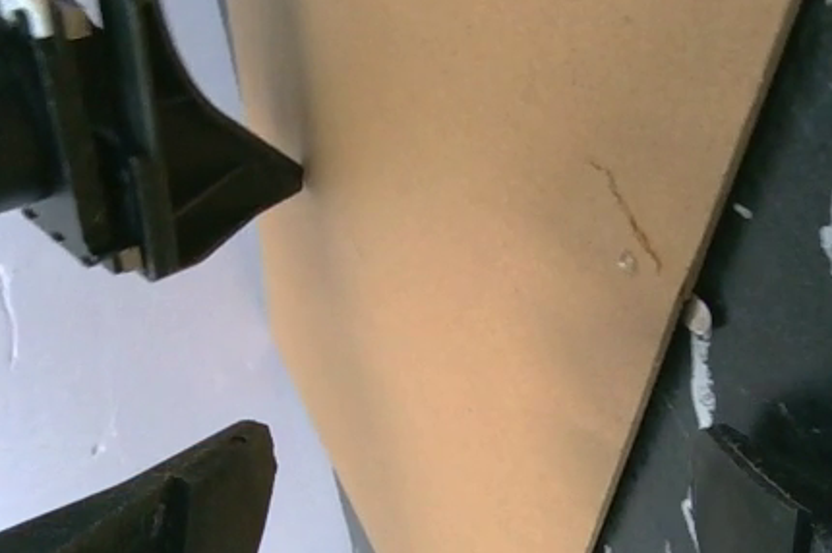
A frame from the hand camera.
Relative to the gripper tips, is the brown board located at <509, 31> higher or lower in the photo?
Higher.

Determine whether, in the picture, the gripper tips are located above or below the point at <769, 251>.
Below.

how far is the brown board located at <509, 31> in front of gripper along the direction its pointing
About 81 mm.

